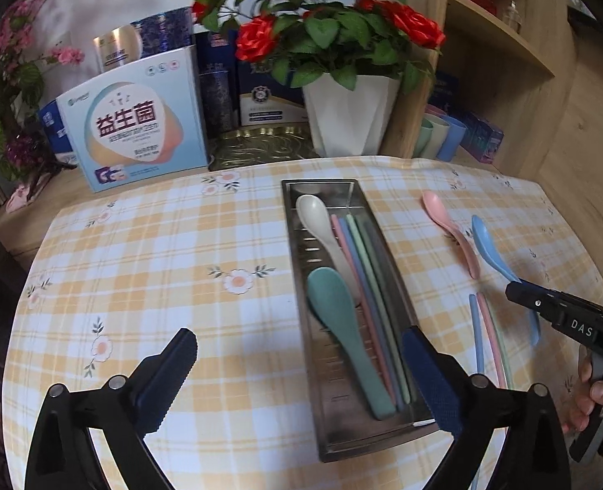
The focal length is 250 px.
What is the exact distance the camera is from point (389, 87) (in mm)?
313

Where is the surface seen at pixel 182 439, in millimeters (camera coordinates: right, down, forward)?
(-95, 154, 141)

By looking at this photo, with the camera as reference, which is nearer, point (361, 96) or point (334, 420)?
point (334, 420)

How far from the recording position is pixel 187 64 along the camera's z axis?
11.60 inches

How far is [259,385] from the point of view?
7.16 inches

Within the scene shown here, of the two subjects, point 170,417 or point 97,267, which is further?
point 97,267

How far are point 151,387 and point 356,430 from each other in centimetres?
16.8

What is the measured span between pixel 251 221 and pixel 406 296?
0.653 ft

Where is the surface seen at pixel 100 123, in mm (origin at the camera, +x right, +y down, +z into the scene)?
(-354, -221, 306)

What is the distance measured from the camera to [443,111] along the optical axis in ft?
1.67

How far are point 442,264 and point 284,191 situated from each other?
0.692 feet

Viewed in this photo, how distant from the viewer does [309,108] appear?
0.38 metres

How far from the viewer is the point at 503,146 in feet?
1.69

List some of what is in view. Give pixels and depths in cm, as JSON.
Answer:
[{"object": "steel utensil tray", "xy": [378, 250], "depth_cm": 24.5}]

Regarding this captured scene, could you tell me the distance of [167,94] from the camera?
0.32 meters

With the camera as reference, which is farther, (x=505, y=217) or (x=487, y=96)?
(x=487, y=96)

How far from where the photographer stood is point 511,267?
0.28m

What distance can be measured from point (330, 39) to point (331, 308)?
266 millimetres
